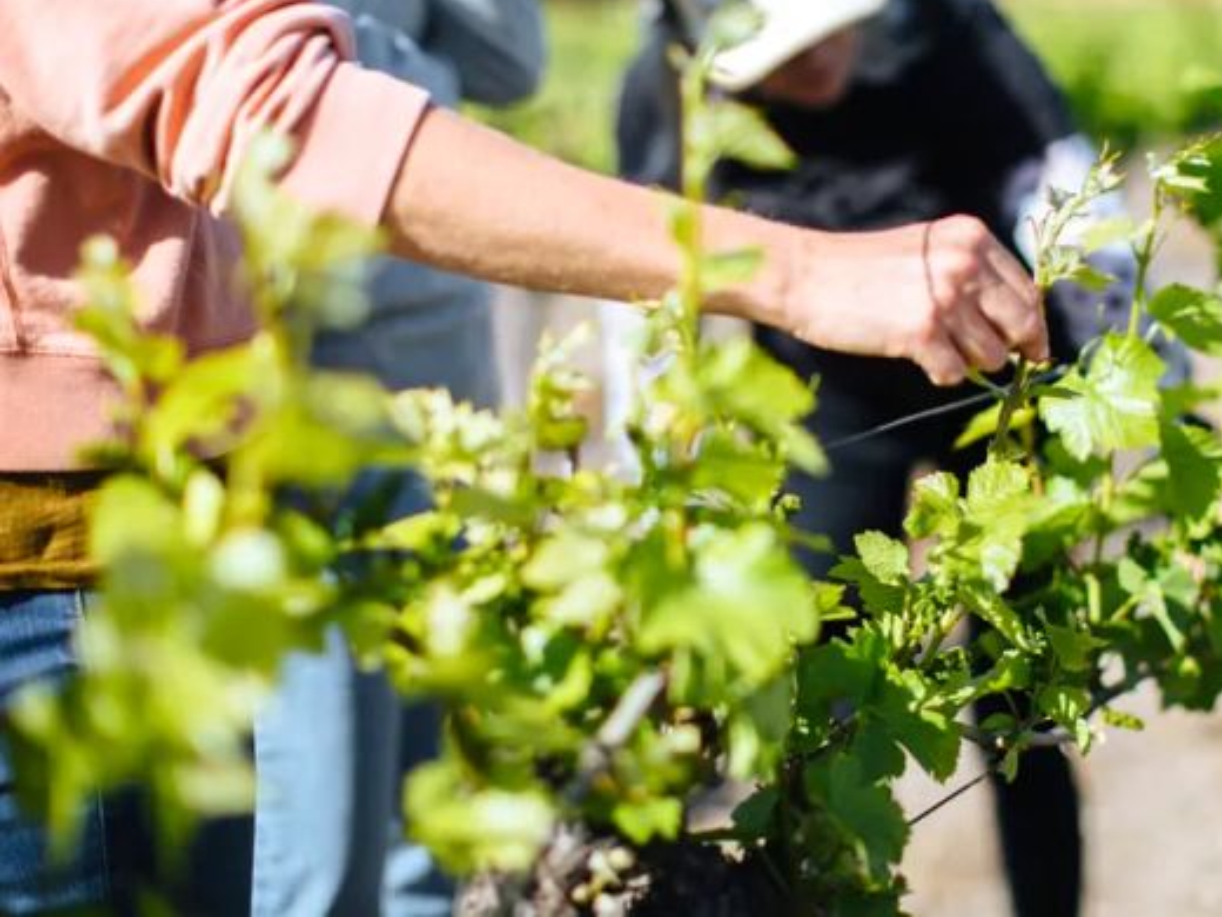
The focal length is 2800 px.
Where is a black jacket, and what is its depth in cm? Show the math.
Pixel: (882, 146)
Opposite edges: (633, 179), (1051, 85)
Size in the image = sqrt((1051 - 633)**2 + (179 - 85)**2) = 428 px
Real size ~ 42.0 cm
Distance from the camera = focal length * real size / size in the image = 2800 * 42.0 / 428 = 274.8 cm
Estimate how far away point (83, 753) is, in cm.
112.1
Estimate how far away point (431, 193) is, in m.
1.48
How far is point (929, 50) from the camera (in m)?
2.72
